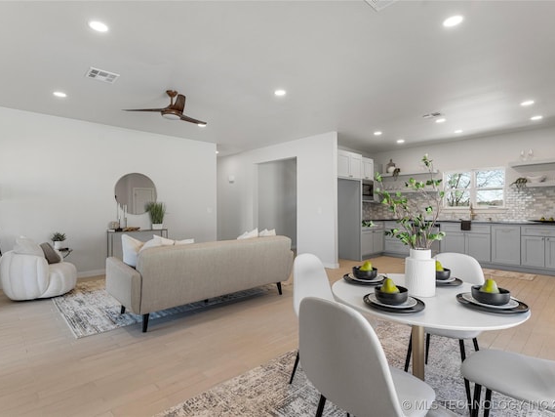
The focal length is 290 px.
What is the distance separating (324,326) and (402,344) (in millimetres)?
1902

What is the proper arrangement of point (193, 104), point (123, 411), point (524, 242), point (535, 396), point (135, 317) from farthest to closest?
point (524, 242), point (193, 104), point (135, 317), point (123, 411), point (535, 396)

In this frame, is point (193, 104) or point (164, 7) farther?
point (193, 104)

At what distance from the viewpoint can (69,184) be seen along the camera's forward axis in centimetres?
486

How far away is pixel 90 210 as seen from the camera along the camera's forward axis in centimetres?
508

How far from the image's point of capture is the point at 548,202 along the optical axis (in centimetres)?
574

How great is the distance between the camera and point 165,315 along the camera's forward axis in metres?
3.21

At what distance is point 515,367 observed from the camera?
1334 millimetres

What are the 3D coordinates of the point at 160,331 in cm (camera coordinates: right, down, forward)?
(-114, 119, 282)

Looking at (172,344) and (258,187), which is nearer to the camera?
(172,344)

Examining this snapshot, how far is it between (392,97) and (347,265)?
3413 millimetres

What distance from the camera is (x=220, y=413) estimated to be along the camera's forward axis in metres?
1.68

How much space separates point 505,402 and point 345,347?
159 centimetres

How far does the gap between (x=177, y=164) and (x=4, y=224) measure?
2986 mm

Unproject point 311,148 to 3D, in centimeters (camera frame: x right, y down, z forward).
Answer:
(70, -124, 616)

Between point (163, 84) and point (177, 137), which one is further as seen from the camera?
point (177, 137)

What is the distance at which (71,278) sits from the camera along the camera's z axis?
3.96m

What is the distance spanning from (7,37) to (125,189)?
3228 millimetres

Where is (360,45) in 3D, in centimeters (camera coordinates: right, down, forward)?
(76, -150, 275)

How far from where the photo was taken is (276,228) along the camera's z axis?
837 cm

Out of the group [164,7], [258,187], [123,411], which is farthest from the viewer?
[258,187]

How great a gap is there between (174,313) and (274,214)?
17.0 feet

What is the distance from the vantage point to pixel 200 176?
6.61 m
